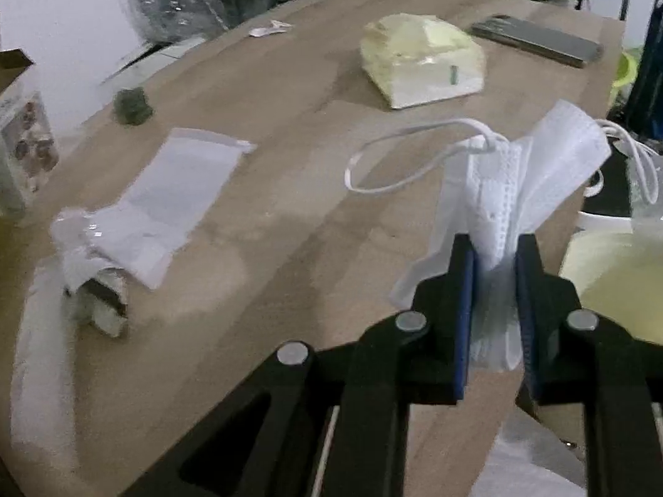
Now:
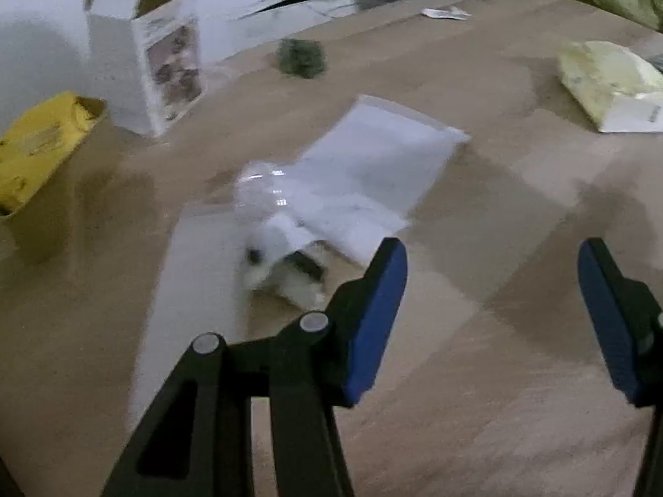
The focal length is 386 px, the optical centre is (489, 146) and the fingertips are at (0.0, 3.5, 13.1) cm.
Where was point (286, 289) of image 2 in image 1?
[95, 318]
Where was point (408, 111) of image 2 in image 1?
[209, 134]
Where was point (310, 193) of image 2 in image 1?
[112, 229]
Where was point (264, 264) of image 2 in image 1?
[74, 298]
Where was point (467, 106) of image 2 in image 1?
[269, 115]
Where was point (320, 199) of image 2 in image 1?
[119, 233]
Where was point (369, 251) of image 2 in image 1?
[151, 272]
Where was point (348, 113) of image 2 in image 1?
[160, 148]
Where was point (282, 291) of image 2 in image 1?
[94, 320]
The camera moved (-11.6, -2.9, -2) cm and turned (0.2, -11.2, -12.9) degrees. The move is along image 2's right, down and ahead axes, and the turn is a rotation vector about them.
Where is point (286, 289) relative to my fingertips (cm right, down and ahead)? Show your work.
Match in image 1: (95, 318)
Lens distortion: too large to triangulate
Depth by eye ≈ 18.6 cm
Right of the camera ≈ -11.5 cm
Down from the camera ≈ 8.1 cm
From the fingertips = (right, down, depth) - fingertips = (-11.5, 8.1, 18.6) - (0.0, 3.5, 13.1) = (-11.5, 4.6, 5.5) cm
Between the fingers? no
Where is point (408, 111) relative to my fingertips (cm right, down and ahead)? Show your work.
Match in image 1: (209, 134)
Lens distortion: too large to triangulate
Depth by eye ≈ 34.7 cm
Right of the camera ≈ -7.3 cm
Down from the camera ≈ -3.3 cm
From the fingertips = (right, down, depth) - fingertips = (-7.3, -3.3, 34.7) - (0.0, 3.5, 13.1) = (-7.3, -6.8, 21.6) cm
Between the fingers? no
